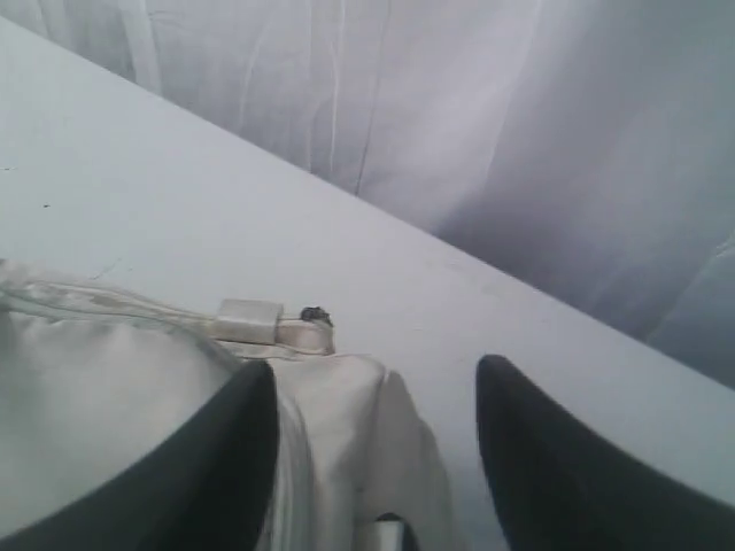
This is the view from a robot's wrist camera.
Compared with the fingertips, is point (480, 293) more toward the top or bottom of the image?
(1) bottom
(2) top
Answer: (2) top
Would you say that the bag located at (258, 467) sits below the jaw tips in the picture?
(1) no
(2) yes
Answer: (2) yes
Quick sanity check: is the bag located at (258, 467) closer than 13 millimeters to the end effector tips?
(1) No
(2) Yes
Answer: (1) No
